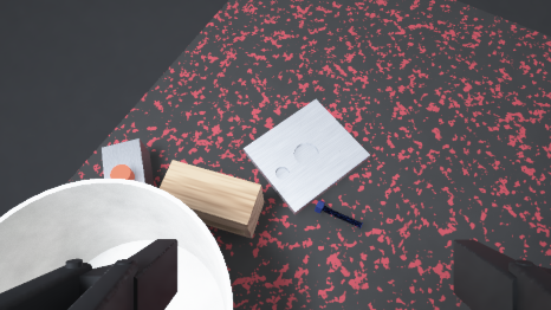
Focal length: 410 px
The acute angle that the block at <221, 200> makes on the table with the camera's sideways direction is 17 deg.
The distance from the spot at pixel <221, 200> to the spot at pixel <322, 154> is 13.3 cm.
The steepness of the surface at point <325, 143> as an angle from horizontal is 0 deg.
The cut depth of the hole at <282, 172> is 0.5 cm.
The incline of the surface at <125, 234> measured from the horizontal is 80 deg.
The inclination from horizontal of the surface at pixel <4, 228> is 82 deg.
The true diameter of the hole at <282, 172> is 1.6 cm.
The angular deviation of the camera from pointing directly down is 25 deg.
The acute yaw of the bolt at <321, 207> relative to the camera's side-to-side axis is 27 deg.
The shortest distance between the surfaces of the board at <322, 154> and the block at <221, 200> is 1.8 cm.
